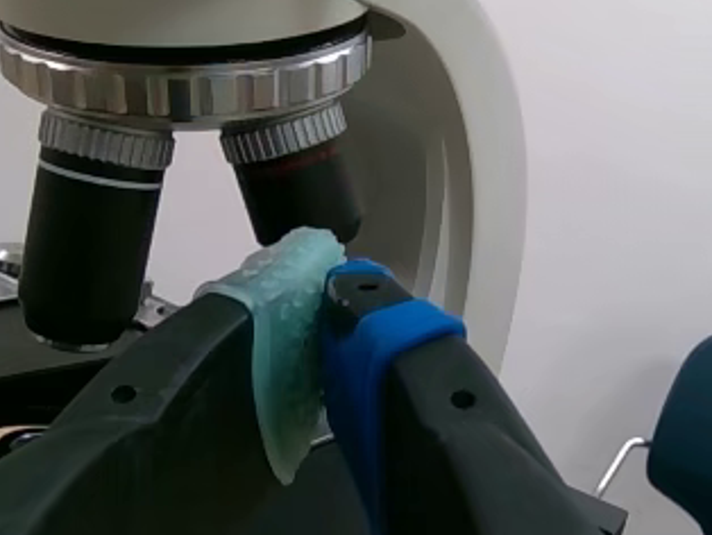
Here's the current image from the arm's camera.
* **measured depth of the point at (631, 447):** 108.2 cm
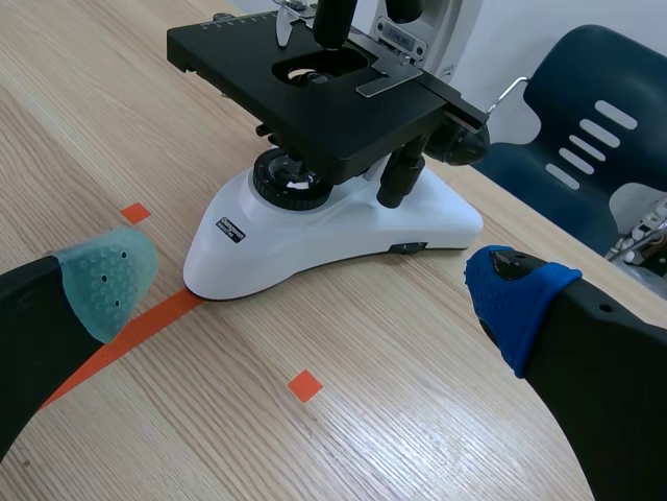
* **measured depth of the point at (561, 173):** 118.1 cm
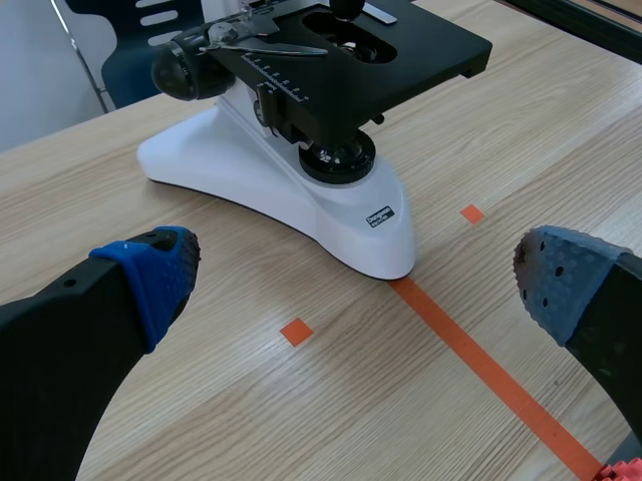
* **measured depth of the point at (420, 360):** 31.2 cm
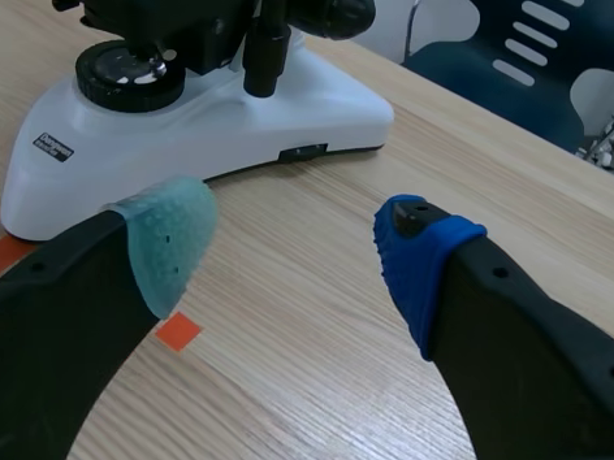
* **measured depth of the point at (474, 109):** 52.4 cm
